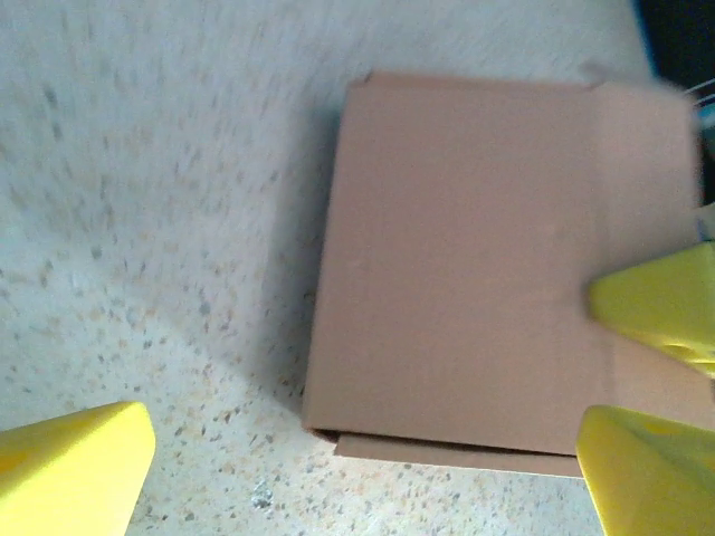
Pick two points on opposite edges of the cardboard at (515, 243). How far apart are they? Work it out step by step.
Actual span ≈ 15.0 cm
Opposite edges: (507, 469), (522, 83)
Span in pixels = sqrt((522 - 507)^2 + (469 - 83)^2) = 386 px
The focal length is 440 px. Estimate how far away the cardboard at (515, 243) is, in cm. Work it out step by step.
Depth = focal length * actual span / span in pixels = 440 * 15.0 / 386 = 17.1 cm
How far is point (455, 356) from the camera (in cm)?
15.2
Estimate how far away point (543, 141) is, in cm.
17.2
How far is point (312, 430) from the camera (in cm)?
15.1
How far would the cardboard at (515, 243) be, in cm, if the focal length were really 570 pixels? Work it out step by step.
Depth = focal length * actual span / span in pixels = 570 * 15.0 / 386 = 22.2 cm
